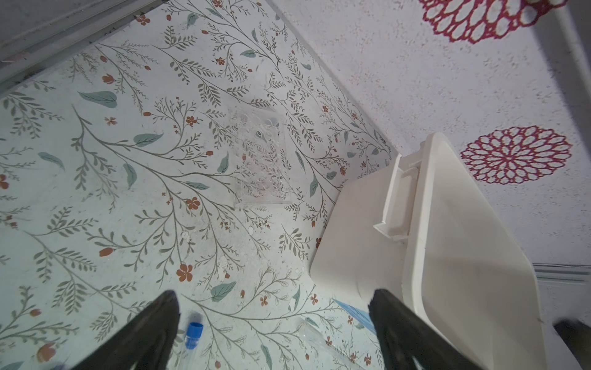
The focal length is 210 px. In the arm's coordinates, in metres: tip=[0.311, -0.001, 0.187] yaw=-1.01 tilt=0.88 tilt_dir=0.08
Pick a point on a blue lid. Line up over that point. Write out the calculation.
Blue lid: at (195, 328)
Going straight down, the gripper lands at: (199, 270)
Offset right in the picture ≈ 0.000 m
Offset up in the picture ≈ -0.053 m
Picture right, in the arm's axes = (cos(yaw), sin(yaw)) = (cos(-1.01), sin(-1.01)) = (0.532, -0.847)
Picture up, in the arm's axes = (-sin(yaw), cos(yaw)) = (0.847, 0.532)
Move = offset right × picture right + offset up × picture up = 0.000 × (0.532, -0.847) + (-0.053) × (0.847, 0.532) = (-0.045, -0.028) m
Target = tip + move = (0.311, -0.001) + (-0.045, -0.028) = (0.266, -0.029) m
Length of the move = √((-0.045)² + (-0.028)²) = 0.053 m
Already lined up (within 0.02 m)? 0.053 ≥ 0.02, so no
